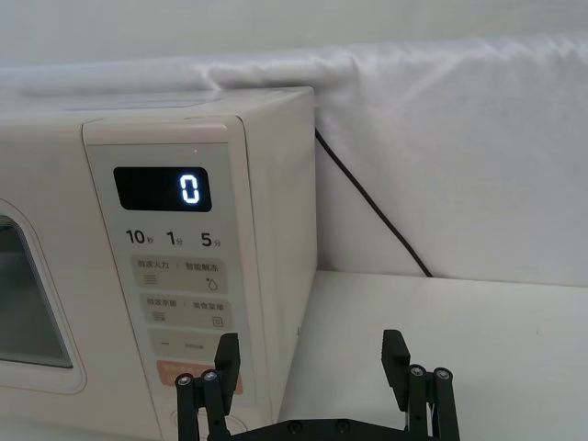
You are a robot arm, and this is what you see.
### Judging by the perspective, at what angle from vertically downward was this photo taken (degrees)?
about 67°

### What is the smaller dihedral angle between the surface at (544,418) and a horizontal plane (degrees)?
about 0°

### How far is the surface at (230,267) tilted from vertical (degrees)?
about 1°

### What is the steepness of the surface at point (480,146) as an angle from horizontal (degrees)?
about 88°

